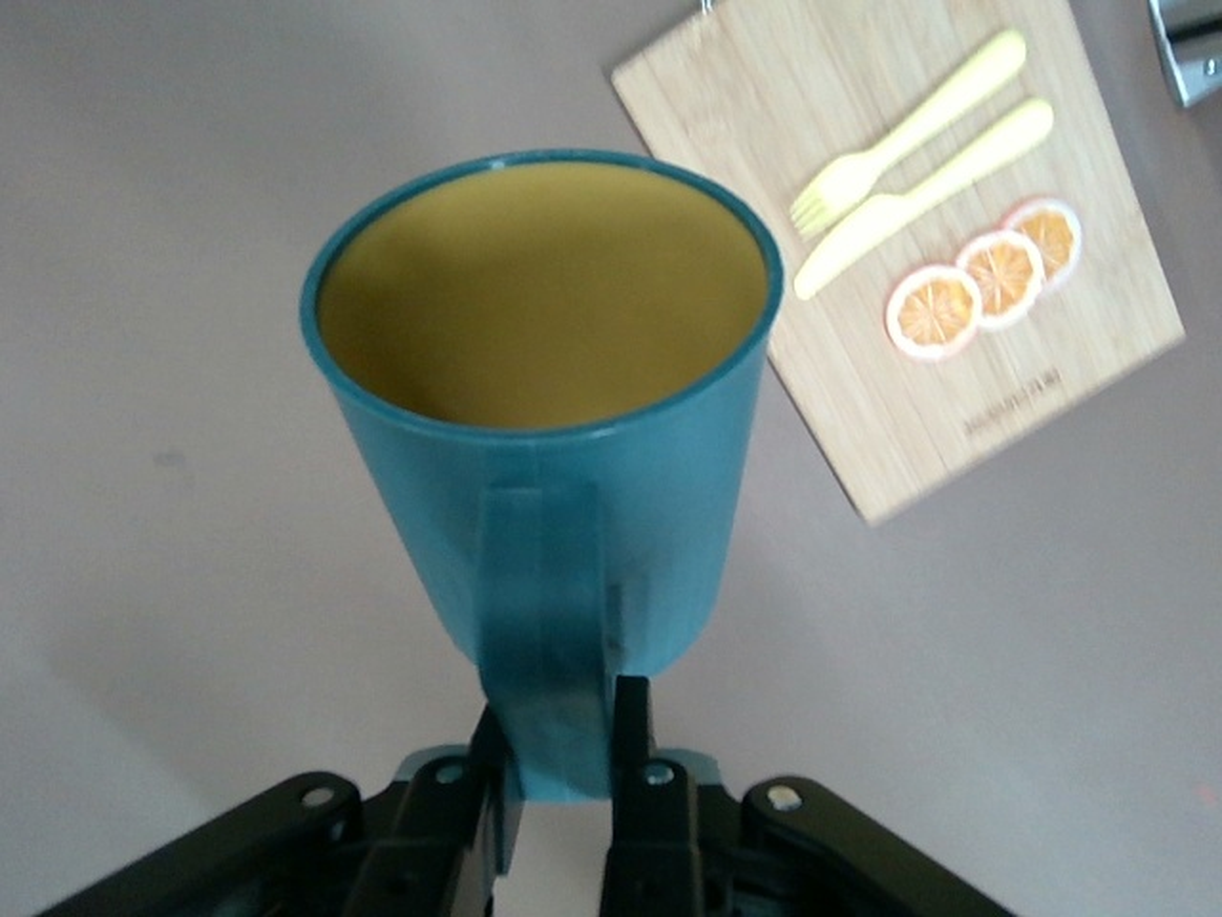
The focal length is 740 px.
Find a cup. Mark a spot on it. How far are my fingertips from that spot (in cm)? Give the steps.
Where the fingertips would meet: at (570, 746), depth: about 16.4 cm
Cup: at (537, 325), depth: about 16.9 cm
Forward = object depth - fingertip depth = 16.9 - 16.4 = 0.5 cm
Right of the fingertips: about -0.8 cm
Down from the fingertips: about -9.4 cm
Total distance = sqrt(forward^2 + right^2 + down^2) = sqrt(0.5^2 + (-0.8)^2 + (-9.4)^2) = 9.4 cm
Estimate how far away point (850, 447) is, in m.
0.491
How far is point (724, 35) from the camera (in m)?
0.402
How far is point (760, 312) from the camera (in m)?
0.126
